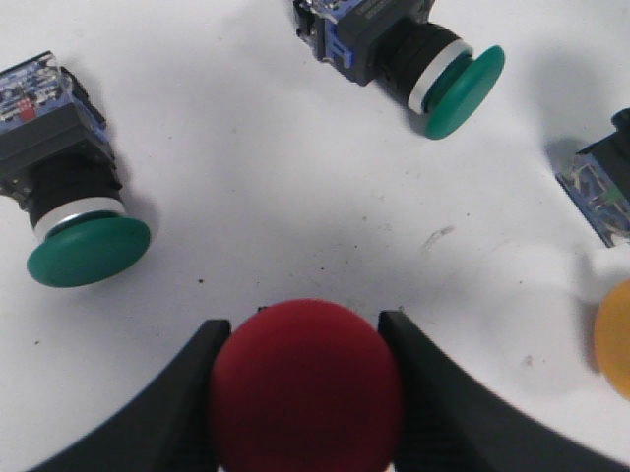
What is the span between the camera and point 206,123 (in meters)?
0.208

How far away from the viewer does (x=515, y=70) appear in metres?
0.210

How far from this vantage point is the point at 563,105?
0.205m

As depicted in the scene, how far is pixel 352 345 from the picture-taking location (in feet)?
0.291

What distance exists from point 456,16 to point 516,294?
125mm

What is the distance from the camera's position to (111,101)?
21.1 centimetres

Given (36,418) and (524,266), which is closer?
(36,418)

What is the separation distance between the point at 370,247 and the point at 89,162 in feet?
0.353

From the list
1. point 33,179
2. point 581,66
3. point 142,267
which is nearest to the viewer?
point 33,179

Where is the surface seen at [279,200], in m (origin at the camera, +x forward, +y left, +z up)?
(0.198, 0.015, 0.006)

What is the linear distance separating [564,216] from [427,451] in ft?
0.483

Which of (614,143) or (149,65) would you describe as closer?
(614,143)

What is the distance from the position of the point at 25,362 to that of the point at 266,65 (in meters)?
0.149

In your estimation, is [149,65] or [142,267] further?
[149,65]

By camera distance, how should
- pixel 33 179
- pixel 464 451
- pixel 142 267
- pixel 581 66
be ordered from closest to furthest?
pixel 464 451
pixel 33 179
pixel 142 267
pixel 581 66

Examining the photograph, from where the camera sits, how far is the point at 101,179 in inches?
6.57

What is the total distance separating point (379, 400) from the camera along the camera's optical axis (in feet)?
0.279

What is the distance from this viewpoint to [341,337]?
8.9 centimetres

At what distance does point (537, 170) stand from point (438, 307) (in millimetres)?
70

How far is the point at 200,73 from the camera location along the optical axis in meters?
0.215

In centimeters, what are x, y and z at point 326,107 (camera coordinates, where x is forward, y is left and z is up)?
(20.8, -0.5, 4.6)

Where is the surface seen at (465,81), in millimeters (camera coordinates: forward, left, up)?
(172, -53, 47)

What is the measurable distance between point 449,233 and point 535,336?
0.160 ft
